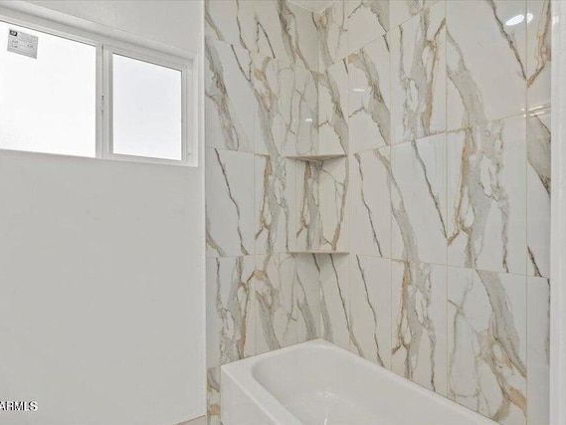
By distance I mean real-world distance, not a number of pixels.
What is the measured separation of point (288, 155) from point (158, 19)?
0.99 metres

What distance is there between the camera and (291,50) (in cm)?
200

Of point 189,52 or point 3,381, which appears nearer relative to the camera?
point 3,381

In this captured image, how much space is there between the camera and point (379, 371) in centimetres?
163

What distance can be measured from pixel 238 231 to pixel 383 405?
3.84 ft

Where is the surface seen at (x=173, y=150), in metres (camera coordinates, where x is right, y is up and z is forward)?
(-0.60, 0.34, 1.71)

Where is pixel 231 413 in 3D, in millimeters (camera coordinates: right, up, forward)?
(-257, -998, 1556)

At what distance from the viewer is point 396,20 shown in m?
1.59

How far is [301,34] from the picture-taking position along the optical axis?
81.0 inches

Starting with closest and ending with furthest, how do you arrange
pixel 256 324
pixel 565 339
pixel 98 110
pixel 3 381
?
1. pixel 565 339
2. pixel 3 381
3. pixel 98 110
4. pixel 256 324

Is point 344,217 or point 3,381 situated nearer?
point 3,381

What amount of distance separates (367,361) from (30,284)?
165cm

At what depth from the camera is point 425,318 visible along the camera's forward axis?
1474 millimetres

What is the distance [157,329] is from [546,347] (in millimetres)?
1601

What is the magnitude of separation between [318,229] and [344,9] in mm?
1383

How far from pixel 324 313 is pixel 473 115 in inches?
55.8

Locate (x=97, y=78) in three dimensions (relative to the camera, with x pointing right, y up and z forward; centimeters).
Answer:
(-88, 64, 149)

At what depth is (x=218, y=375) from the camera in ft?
5.53

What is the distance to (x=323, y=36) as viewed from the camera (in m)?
2.10

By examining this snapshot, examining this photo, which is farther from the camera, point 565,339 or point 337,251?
point 337,251

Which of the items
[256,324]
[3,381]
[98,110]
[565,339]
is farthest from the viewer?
[256,324]

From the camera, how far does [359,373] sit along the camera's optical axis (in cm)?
173

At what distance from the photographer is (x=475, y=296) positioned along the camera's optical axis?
1283 millimetres
